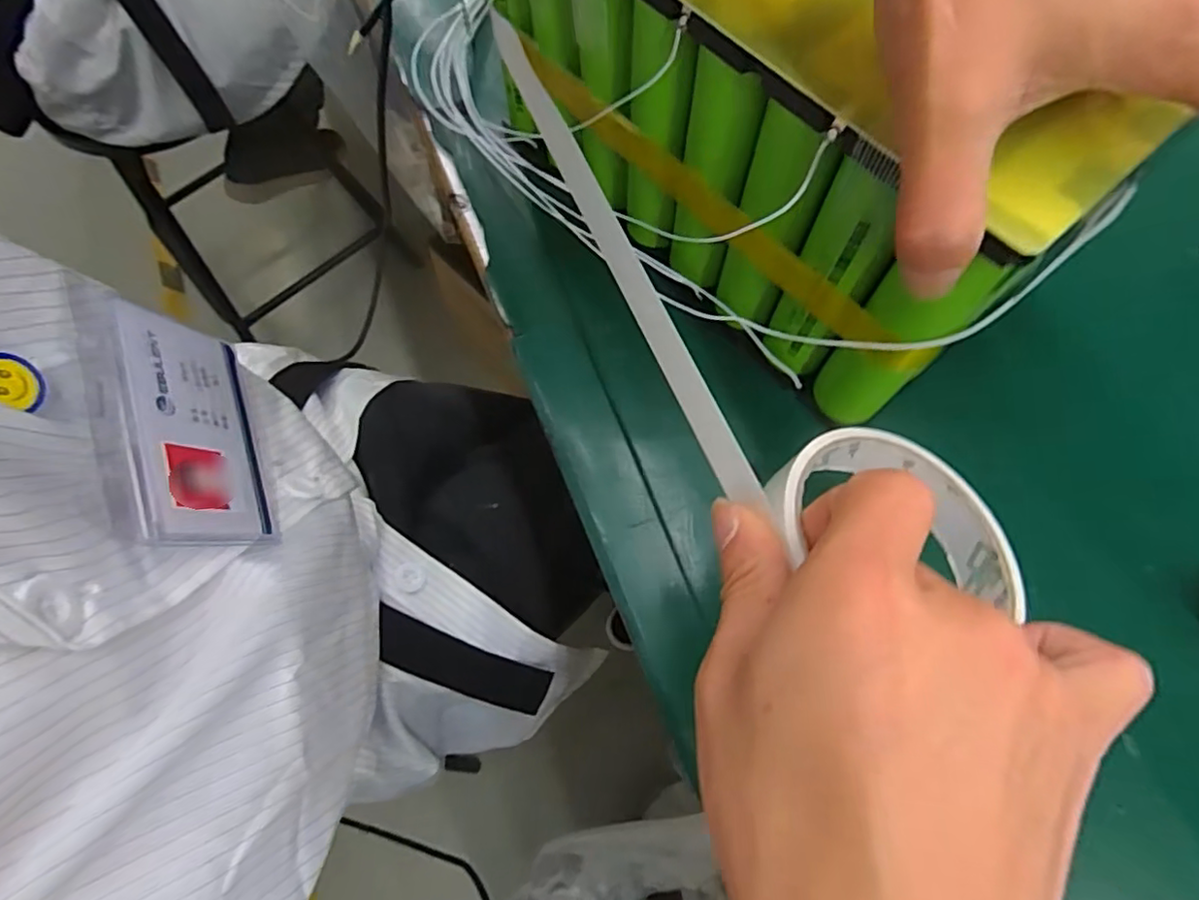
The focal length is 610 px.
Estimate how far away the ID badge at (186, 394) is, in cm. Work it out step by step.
Edge pixels: (93, 282), (160, 544)
Actual span ≈ 10.7 cm
Span in the image = sqrt((160 - 93)^2 + (544 - 282)^2) = 270 px
Distance from the camera = focal length * actual span / span in the image = 610 * 10.7 / 270 = 24.2 cm
